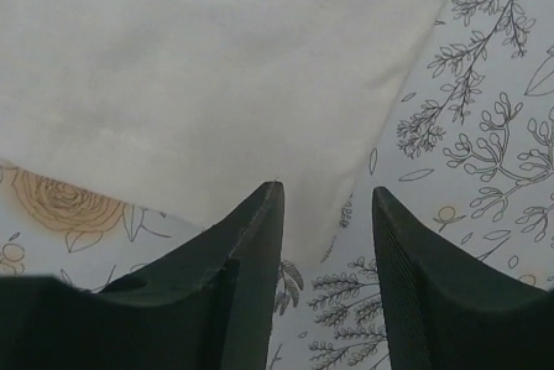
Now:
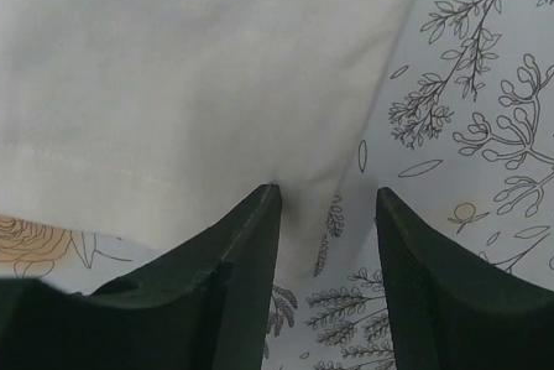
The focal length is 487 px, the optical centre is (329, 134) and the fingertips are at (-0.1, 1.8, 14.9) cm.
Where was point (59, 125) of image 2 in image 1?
[139, 114]
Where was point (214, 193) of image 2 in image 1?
[251, 181]
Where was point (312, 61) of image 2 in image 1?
[346, 81]
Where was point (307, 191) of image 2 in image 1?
[326, 186]
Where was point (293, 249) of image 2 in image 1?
[307, 236]
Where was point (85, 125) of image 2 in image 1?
[160, 116]
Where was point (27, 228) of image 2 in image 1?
[87, 201]
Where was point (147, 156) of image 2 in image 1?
[203, 145]
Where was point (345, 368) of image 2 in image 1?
[335, 348]
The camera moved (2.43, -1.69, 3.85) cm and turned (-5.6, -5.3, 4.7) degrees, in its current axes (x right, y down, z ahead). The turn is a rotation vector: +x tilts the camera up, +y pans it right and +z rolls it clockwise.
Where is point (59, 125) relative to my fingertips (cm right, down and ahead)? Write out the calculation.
Same point in image 1: (139, 114)
Lens distortion: small
Without the rotation = (139, 114) rotated by (5.6, 5.3, -4.7) degrees = (185, 81)
Shift in x = 185 - 59 = 126 px
Pixels from centre = 185 - 329 = -144 px
Depth = (focal length · move right - pixels from centre · move ahead) / shift = (487 · 2.43 - (-144) · 3.85) / 126 = (1183.41 - (-554.4)) / 126 = 1737.81 / 126 = 13.8 cm
Right of the camera = (x - centre x) · depth / focal length = (59 - 329) · 13.8 / 487 = -7.7 cm
Down from the camera = (y - centre y) · depth / focal length = (125 - 134) · 13.8 / 487 = -0.3 cm
Offset = (right, down, depth) - fingertips = (-7.7, -0.3, 13.8) - (-0.1, 1.8, 14.9) = (-7.6, -2.1, -1.1) cm
Between the fingers? no
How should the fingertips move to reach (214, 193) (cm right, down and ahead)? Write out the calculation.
Same point in image 1: (251, 181)
Lens distortion: small
Without the rotation = (251, 181) rotated by (5.6, 5.3, -4.7) degrees = (299, 137)
Shift in x = 299 - 214 = 85 px
Pixels from centre = 299 - 329 = -30 px
Depth = (focal length · move right - pixels from centre · move ahead) / shift = (487 · 2.43 - (-30) · 3.85) / 85 = (1183.41 - (-115.5)) / 85 = 1298.91 / 85 = 15.3 cm
Right of the camera = (x - centre x) · depth / focal length = (214 - 329) · 15.3 / 487 = -3.6 cm
Down from the camera = (y - centre y) · depth / focal length = (193 - 134) · 15.3 / 487 = 1.9 cm
Offset = (right, down, depth) - fingertips = (-3.6, 1.9, 15.3) - (-0.1, 1.8, 14.9) = (-3.5, 0.1, 0.4) cm
Between the fingers? maybe
